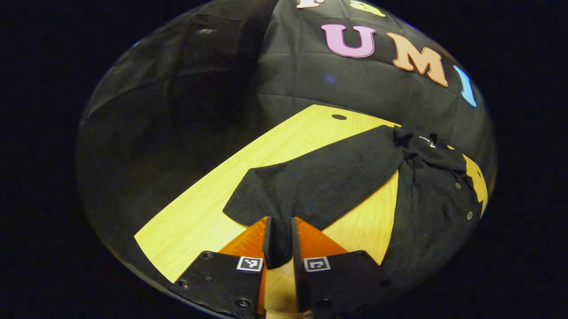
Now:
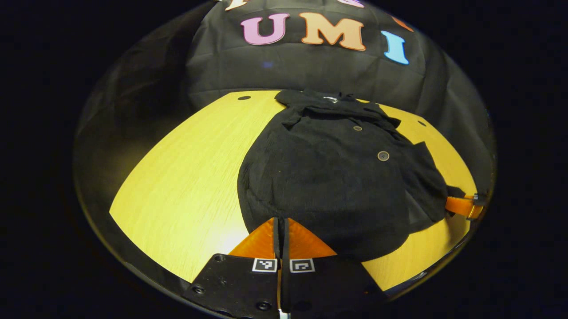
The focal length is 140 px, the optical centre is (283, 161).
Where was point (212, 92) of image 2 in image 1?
[285, 99]
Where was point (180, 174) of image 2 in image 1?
hidden
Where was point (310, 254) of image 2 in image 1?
on the gripper
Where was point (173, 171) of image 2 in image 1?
hidden
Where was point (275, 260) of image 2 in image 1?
on the gripper
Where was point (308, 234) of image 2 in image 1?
on the gripper
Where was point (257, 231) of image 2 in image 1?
on the gripper
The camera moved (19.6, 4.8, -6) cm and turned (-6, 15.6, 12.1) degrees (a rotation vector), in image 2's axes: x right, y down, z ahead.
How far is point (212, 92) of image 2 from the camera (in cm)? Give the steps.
Same point in image 1: (285, 99)
Lens distortion: too large to triangulate
Estimated depth ≈ 74.1 cm
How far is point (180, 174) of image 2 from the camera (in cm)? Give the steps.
Same point in image 1: hidden, so can't triangulate
Estimated depth ≈ 19.7 cm
